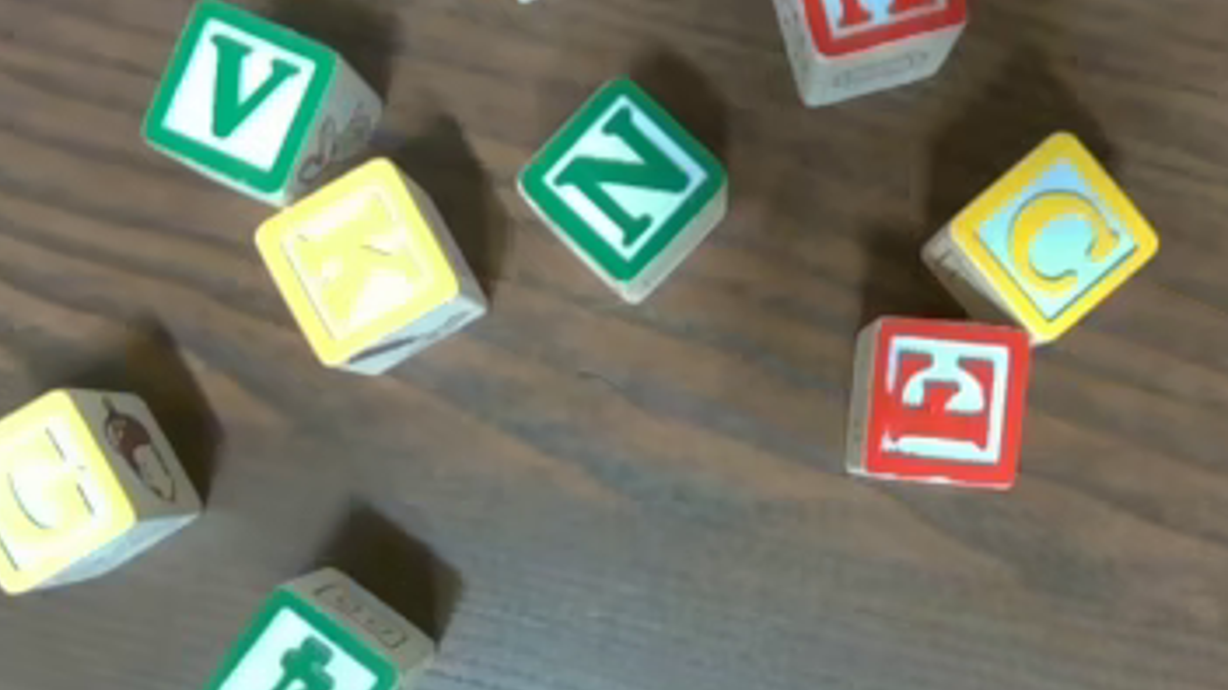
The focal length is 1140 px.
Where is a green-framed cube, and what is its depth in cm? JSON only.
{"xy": [620, 183], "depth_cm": 21.4}
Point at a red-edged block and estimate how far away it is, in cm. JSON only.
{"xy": [939, 404], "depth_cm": 21.4}
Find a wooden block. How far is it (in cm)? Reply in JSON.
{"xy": [68, 488], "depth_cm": 21.6}
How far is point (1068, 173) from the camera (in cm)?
21.3
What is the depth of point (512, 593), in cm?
24.5
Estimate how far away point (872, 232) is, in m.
0.24
